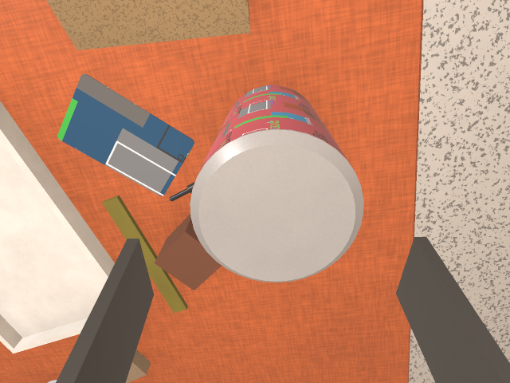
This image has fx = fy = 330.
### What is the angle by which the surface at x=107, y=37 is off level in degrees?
roughly 33 deg

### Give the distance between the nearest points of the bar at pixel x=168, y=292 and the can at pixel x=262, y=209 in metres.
roughly 0.10 m

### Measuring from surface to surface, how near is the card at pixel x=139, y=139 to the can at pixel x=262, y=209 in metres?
roughly 0.02 m

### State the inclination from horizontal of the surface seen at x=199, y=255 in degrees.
roughly 0 deg

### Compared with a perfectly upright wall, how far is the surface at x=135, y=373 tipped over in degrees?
roughly 89 deg

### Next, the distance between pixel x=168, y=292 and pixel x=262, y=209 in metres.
roughly 0.21 m

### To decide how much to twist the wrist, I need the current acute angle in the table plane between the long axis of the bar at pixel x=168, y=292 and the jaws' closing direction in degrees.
roughly 69 deg

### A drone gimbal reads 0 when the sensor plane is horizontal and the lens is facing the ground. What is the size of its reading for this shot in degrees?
roughly 25 deg

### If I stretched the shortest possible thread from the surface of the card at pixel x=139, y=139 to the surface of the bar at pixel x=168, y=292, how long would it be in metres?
roughly 0.02 m

